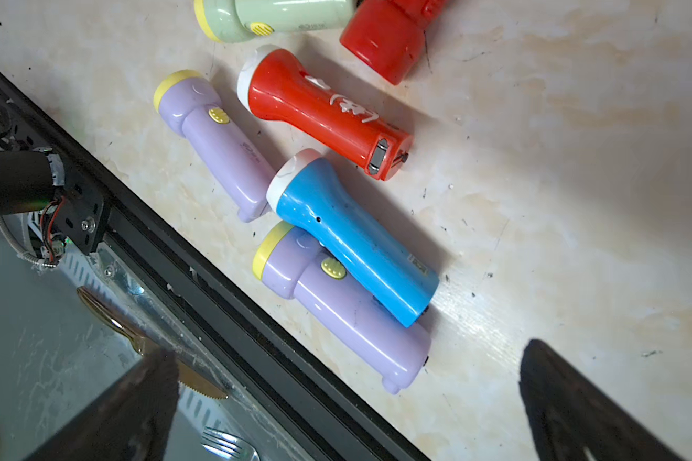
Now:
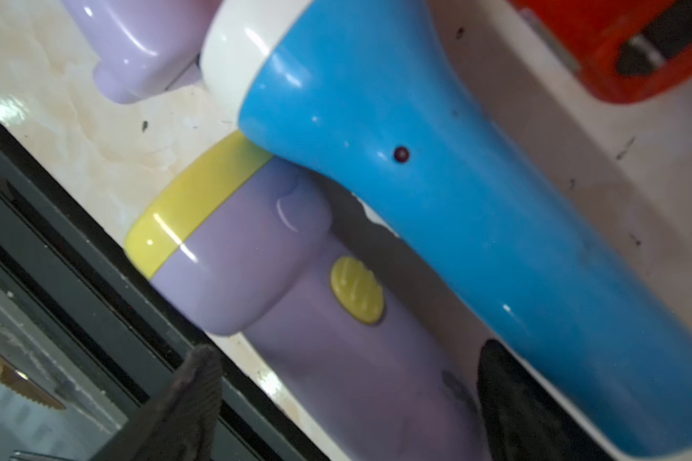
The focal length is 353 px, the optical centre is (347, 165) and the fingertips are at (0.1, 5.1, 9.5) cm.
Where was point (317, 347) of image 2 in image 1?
[320, 290]
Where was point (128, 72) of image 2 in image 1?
[248, 209]
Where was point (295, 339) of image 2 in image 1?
[311, 289]
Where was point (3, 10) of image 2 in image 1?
[199, 202]
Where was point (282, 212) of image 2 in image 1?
[299, 242]
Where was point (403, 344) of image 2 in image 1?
[351, 284]
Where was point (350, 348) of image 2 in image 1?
[332, 288]
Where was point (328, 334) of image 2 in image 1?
[323, 285]
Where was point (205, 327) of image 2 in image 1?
[280, 296]
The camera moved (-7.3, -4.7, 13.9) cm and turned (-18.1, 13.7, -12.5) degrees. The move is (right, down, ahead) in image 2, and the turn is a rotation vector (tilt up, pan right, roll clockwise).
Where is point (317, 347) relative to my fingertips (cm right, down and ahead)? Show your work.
Match in image 1: (320, 290)
Lens distortion: small
Without the rotation = (320, 290) rotated by (18.1, -13.7, 12.5) degrees = (221, 159)
Parallax in y = 159 - 347 = -188 px
Pixels from centre = 159 - 165 = -6 px
Depth = (focal length * move down - pixels from centre * move ahead) / parallax = (353 * (-4.7) - (-6) * 13.9) / (-188) = (-1659.1 - (-83.4)) / (-188) = -1575.7 / (-188) = 8.4 cm
Right of the camera: about -0.7 cm
Down from the camera: about 4.0 cm
From the fingertips = (right, down, depth) - fingertips = (-0.7, 4.0, 8.4) - (0.1, 5.1, 9.5) = (-0.8, -1.1, -1.1) cm
Would the fingertips close on that exact spot? maybe
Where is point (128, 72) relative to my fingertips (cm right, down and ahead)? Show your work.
Match in image 1: (248, 209)
Lens distortion: small, but non-square pixels can throw off triangulation
Estimated depth: about 8.2 cm
Right of the camera: about -5.1 cm
Down from the camera: about -2.0 cm
From the fingertips = (right, down, depth) - fingertips = (-5.1, -2.0, 8.2) - (0.1, 5.1, 9.5) = (-5.2, -7.1, -1.3) cm
Would the fingertips close on that exact spot? no
